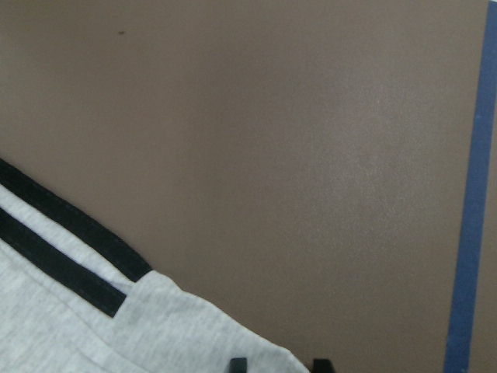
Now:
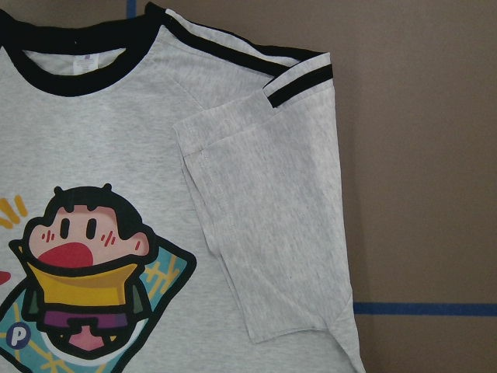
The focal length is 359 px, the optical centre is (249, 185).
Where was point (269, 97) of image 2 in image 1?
out of view
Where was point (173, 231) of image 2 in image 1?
out of view
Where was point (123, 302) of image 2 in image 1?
out of view
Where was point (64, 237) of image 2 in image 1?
out of view
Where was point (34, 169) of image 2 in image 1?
out of view
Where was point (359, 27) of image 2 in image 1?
[120, 156]
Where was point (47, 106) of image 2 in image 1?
out of view
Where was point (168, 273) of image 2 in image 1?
out of view
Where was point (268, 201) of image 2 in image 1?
out of view
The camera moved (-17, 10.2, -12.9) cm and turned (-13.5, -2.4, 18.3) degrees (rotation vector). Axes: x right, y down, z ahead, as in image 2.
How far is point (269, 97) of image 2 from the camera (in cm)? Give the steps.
Same point in image 1: out of view, so can't triangulate
Depth by eye ≈ 31.2 cm
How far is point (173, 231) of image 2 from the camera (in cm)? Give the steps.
Same point in image 1: out of view, so can't triangulate
Depth by eye ≈ 32.9 cm
